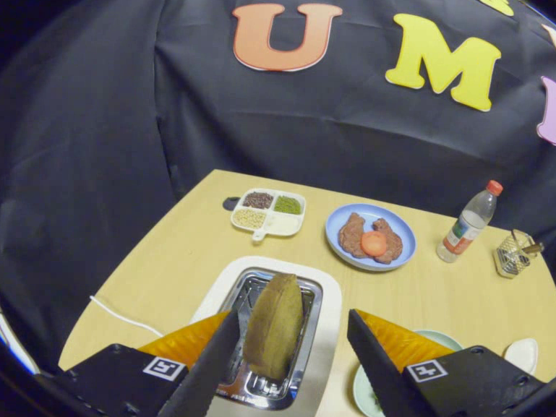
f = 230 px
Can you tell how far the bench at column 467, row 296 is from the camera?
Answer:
The camera is 13.1 in from the bench at column 467, row 296.
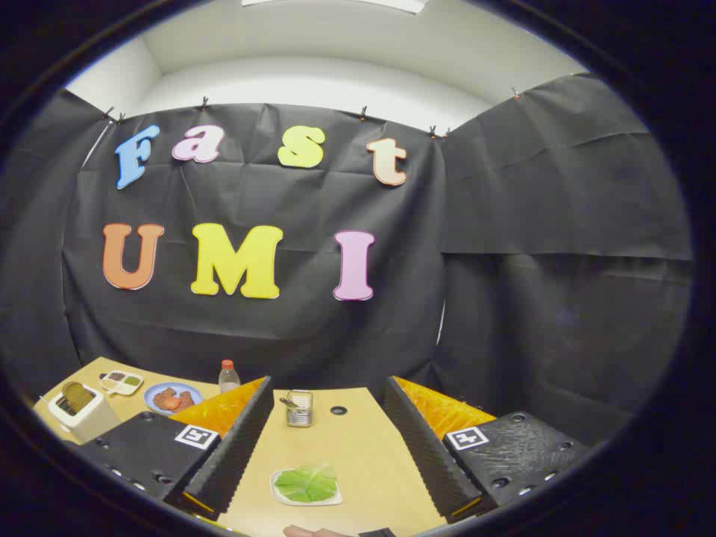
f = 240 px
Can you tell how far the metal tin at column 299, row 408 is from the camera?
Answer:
The camera is 22.1 in from the metal tin at column 299, row 408.
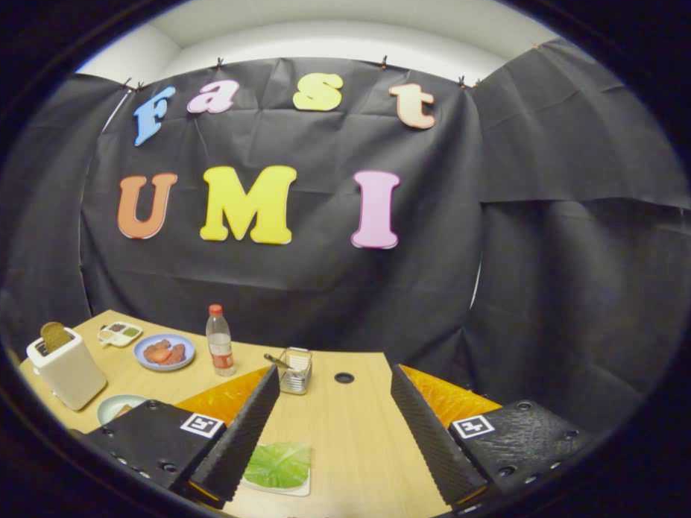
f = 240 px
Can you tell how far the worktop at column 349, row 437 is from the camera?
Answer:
The camera is 13.6 in from the worktop at column 349, row 437.
